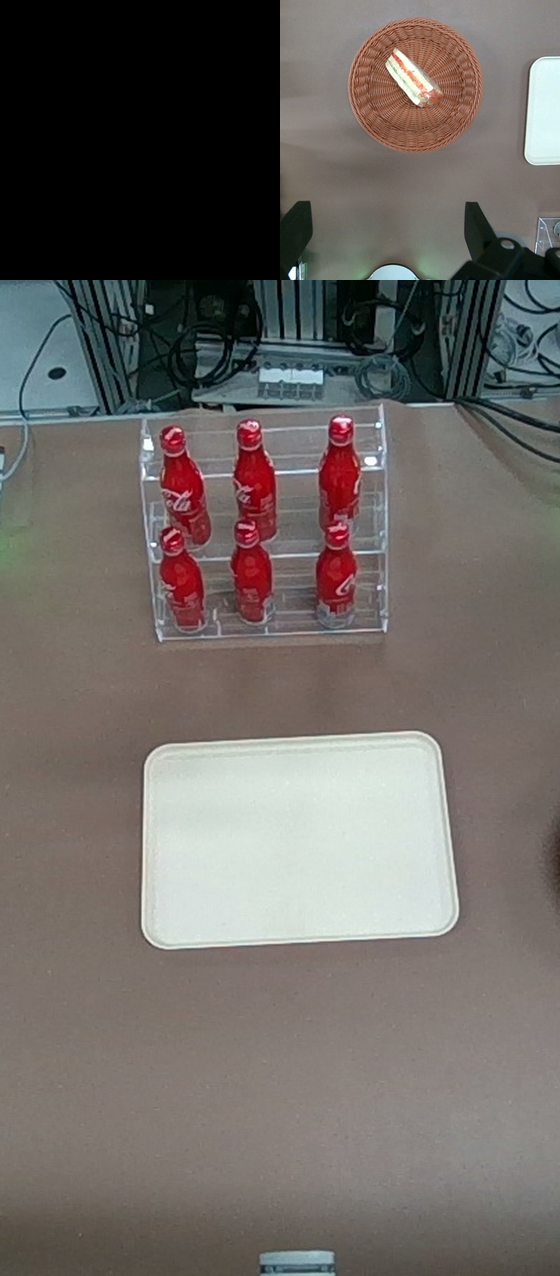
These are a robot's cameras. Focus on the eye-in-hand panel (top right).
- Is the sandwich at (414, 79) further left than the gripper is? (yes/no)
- No
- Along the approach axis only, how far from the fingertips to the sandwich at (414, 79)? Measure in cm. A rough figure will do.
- Approx. 37 cm
